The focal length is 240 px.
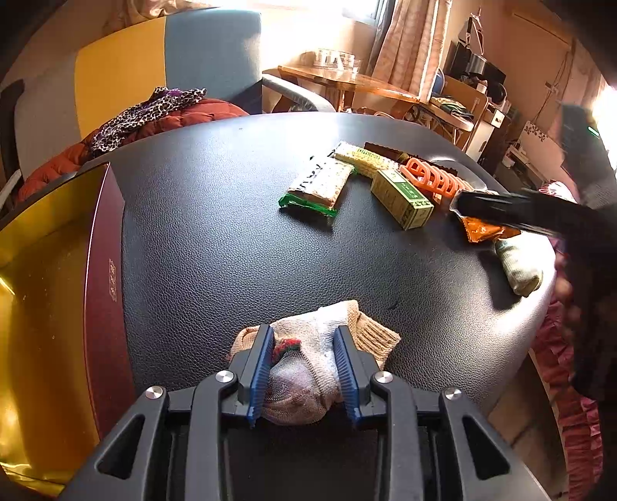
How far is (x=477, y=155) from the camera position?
152.8cm

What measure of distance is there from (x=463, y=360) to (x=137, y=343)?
0.806 ft

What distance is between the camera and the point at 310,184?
8.76 inches

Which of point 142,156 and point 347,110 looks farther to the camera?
point 347,110

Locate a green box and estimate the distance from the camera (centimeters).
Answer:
(403, 198), 21.8 centimeters

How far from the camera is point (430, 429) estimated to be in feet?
0.20

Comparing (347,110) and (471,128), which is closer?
(347,110)

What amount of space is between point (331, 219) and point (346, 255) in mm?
44

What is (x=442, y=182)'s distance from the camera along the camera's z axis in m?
0.26

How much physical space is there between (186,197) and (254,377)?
0.21 metres

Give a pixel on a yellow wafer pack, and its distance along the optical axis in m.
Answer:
[362,158], 0.276 m

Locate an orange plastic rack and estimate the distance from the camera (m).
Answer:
[432,179], 0.261 m

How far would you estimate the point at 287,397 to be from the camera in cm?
10.0

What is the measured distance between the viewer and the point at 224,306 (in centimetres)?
15.6

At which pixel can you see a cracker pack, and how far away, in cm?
[320,187], 22.3 cm

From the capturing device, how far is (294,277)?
0.582ft

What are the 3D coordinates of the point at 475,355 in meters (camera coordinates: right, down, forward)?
(0.145, 0.073, 0.152)

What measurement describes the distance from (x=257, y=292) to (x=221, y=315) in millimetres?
30

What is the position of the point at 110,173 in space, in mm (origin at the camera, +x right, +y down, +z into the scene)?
(-185, -92, 157)

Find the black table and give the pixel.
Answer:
[216, 231]

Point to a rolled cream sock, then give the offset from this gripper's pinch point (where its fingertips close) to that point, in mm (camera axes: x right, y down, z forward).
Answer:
[308, 343], offset (3, 3, -14)

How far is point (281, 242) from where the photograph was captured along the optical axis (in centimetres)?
19.7

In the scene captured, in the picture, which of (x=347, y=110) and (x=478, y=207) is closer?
(x=478, y=207)
